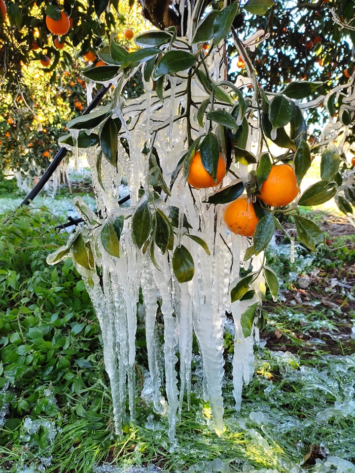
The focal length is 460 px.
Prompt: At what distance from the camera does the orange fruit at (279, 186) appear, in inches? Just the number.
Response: 30.1

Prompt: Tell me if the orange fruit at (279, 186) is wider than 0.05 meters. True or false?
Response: True.

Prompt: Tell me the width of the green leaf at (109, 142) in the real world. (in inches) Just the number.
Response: 1.2

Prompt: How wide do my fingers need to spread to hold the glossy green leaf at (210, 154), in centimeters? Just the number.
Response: 2.9

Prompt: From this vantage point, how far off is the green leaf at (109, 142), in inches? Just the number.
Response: 30.8

